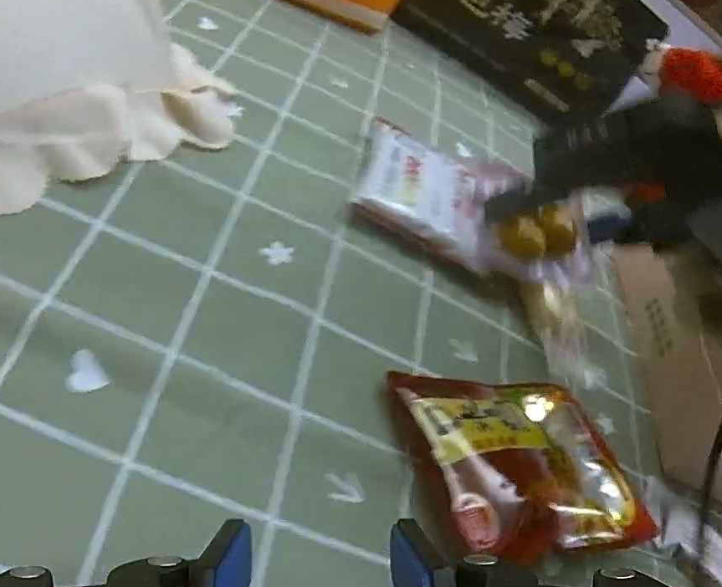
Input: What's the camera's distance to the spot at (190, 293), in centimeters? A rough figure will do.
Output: 24 cm
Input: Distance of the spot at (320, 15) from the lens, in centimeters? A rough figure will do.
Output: 48 cm
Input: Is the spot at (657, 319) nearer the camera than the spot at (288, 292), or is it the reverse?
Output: the spot at (288, 292)
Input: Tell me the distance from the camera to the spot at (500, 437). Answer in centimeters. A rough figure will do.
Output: 24 cm
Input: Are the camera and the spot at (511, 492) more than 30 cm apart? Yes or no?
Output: no
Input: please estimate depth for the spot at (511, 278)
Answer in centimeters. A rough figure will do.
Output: 35 cm
